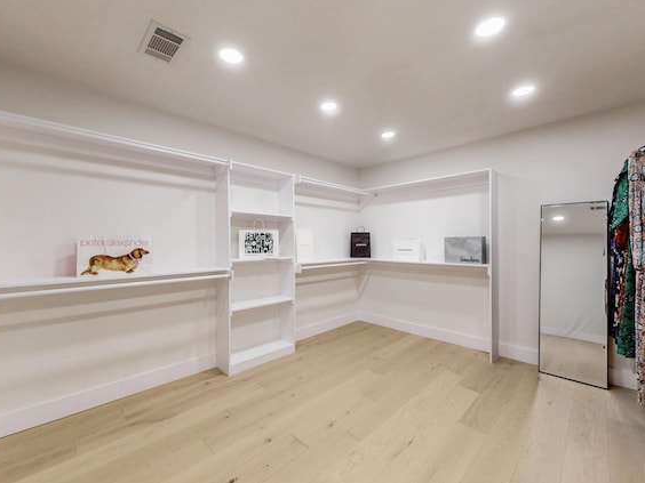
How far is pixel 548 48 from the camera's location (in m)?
1.73

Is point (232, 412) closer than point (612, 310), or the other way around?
point (232, 412)

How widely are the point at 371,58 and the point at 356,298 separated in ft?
10.9

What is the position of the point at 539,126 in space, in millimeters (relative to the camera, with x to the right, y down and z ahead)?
(2169, -1160, 2932)

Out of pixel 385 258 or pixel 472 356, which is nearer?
pixel 472 356

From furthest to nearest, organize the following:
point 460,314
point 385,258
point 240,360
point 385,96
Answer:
point 385,258 → point 460,314 → point 240,360 → point 385,96

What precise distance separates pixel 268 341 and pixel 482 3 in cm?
327

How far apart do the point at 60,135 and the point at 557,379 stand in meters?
4.49

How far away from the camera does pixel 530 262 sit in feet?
9.87

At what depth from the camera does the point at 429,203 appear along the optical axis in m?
3.74

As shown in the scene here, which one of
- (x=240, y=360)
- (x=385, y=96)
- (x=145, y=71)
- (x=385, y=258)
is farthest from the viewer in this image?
(x=385, y=258)

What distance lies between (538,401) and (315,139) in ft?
10.4

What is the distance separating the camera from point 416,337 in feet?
12.2

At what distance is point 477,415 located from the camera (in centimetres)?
210

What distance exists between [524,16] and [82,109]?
292 cm

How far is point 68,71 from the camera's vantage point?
1947mm

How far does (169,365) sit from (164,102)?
7.50 feet

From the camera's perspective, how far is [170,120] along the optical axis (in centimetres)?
259

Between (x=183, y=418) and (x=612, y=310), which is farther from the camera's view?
(x=612, y=310)

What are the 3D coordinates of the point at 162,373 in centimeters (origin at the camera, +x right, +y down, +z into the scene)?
(-141, 117, 251)

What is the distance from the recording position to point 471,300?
3387 mm

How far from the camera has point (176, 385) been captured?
250 cm

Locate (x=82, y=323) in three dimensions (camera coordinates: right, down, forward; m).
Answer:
(-1.80, 0.62, 2.13)
